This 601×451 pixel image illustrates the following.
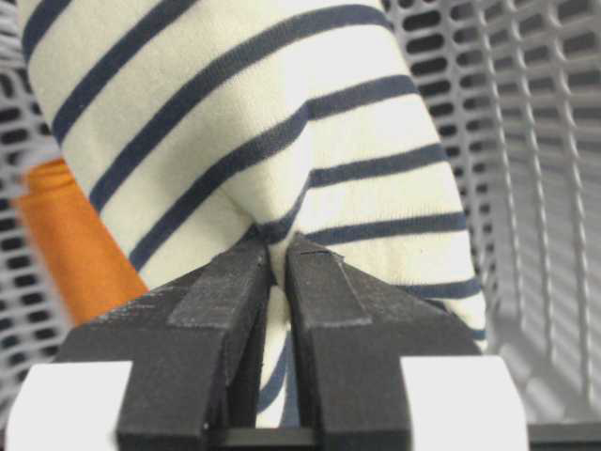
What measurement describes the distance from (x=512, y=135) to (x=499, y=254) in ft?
0.289

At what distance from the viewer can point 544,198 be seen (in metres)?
0.356

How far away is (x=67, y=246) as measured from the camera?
1.089ft

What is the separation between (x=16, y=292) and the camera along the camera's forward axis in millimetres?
419

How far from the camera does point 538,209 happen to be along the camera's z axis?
360 millimetres

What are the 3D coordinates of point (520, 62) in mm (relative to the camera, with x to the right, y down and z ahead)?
(133, -92, 344)

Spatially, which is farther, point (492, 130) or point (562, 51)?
point (492, 130)

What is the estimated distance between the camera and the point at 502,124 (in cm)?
39.3

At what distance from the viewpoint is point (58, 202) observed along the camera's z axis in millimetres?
327

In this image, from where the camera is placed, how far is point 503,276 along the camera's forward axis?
42.2cm

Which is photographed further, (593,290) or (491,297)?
(491,297)

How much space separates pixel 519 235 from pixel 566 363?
87 millimetres

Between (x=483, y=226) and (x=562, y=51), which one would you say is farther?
(x=483, y=226)

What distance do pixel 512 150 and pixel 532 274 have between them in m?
0.082

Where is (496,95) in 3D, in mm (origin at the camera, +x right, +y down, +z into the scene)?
(135, -83, 391)

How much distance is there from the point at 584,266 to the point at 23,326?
0.365 meters

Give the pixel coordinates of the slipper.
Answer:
(262, 141)

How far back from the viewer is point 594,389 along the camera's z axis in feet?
1.064
